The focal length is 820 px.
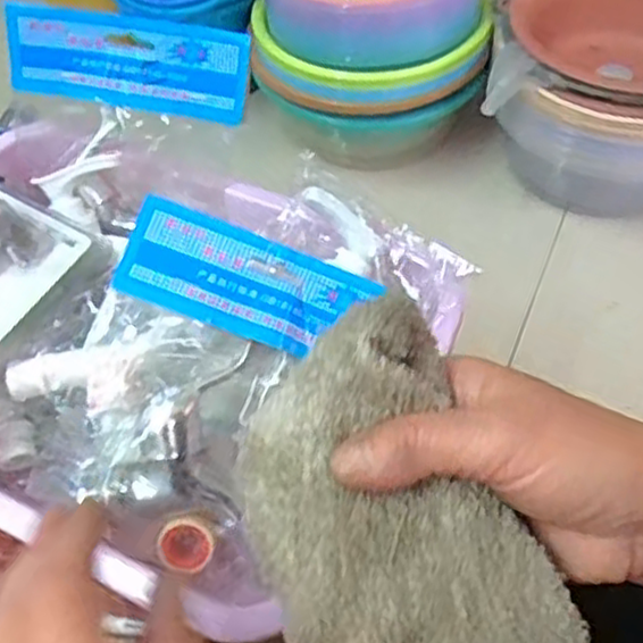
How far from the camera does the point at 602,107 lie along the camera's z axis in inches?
39.67

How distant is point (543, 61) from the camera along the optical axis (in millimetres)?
1025

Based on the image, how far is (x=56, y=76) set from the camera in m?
0.464

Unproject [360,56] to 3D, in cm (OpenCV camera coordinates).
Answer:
(5.2, -35.5, 108.9)

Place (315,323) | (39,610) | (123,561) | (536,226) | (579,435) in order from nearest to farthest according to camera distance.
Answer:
(39,610) < (579,435) < (123,561) < (315,323) < (536,226)

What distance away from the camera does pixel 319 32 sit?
1076mm

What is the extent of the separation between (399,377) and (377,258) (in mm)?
156

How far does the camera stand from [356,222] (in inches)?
16.61

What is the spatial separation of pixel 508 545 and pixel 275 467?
0.080 m

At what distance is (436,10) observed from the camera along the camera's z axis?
3.378ft

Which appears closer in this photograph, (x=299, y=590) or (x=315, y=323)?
(x=299, y=590)

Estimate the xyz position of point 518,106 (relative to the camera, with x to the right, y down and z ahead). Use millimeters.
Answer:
(256, -280, 1060)

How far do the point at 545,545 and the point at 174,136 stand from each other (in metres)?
0.301

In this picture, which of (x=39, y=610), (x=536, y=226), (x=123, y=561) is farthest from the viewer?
(x=536, y=226)

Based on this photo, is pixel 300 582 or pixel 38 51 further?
pixel 38 51

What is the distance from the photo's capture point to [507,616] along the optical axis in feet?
0.876

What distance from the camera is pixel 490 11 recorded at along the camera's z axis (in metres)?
1.069

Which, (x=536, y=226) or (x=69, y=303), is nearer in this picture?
(x=69, y=303)

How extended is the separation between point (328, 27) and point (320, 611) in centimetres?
93.2

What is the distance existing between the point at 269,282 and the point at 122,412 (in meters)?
0.096

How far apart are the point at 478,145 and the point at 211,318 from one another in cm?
90.3

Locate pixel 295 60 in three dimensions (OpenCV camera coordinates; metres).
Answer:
(-0.035, -0.357, 1.113)

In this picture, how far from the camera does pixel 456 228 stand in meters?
1.184
